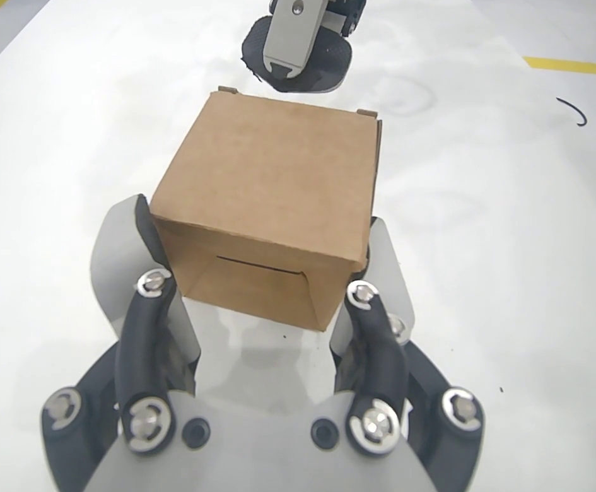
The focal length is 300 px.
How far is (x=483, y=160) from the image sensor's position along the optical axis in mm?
251

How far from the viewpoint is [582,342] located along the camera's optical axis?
0.602 feet

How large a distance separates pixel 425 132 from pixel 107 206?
0.260 meters

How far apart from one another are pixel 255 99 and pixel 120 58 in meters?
0.245

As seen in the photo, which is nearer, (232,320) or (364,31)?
(232,320)

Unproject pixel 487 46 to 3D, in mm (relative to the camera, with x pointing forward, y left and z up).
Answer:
(350, -226, 235)

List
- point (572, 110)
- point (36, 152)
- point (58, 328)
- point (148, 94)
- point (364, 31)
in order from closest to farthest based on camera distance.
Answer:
1. point (58, 328)
2. point (36, 152)
3. point (148, 94)
4. point (364, 31)
5. point (572, 110)

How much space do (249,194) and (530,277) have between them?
0.633ft

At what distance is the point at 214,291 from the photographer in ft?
0.484

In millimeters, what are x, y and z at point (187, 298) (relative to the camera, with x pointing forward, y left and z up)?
(169, 63, -30)

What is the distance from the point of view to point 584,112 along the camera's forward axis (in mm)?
1286

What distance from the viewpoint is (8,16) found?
1.422 metres

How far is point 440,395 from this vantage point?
3.13 inches

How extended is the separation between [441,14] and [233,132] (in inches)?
16.76

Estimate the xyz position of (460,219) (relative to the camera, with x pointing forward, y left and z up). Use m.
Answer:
(0.219, -0.113, 0.019)

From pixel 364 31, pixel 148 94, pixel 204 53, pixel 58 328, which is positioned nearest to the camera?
pixel 58 328

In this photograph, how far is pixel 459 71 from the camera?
1.036ft

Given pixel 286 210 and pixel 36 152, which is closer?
pixel 286 210

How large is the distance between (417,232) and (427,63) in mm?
224

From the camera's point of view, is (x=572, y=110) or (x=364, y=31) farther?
(x=572, y=110)

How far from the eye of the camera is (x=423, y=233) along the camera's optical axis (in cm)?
21.0

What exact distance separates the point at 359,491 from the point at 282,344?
0.112 m

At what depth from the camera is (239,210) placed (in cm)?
10.3
